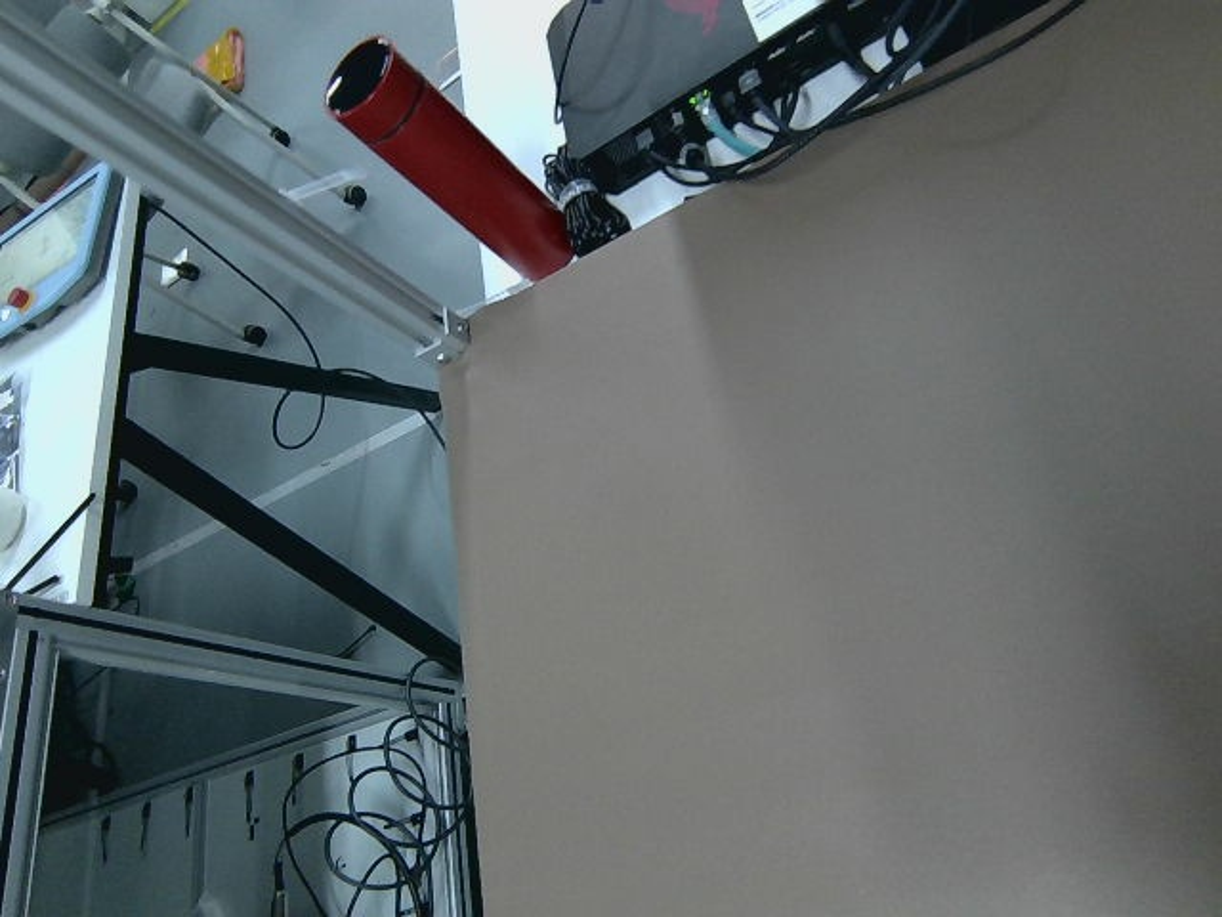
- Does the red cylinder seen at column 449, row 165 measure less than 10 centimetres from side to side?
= Yes.
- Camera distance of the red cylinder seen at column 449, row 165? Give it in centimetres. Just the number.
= 58.1
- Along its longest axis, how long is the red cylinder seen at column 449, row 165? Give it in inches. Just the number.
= 7.7
